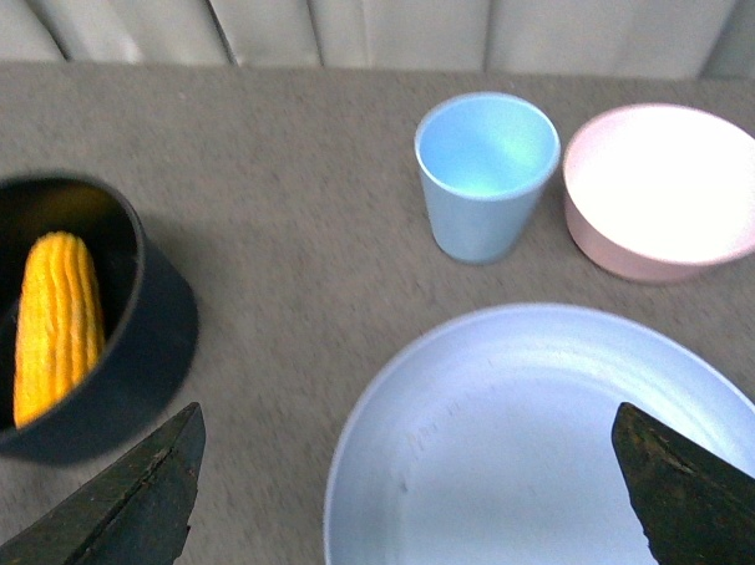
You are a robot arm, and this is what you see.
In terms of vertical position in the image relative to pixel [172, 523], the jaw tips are further up.
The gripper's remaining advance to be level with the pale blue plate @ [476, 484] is 10.2 centimetres.
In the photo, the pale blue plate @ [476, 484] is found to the right of the gripper.
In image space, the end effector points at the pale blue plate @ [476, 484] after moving down.
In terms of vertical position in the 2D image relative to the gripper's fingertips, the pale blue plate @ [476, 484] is further down.
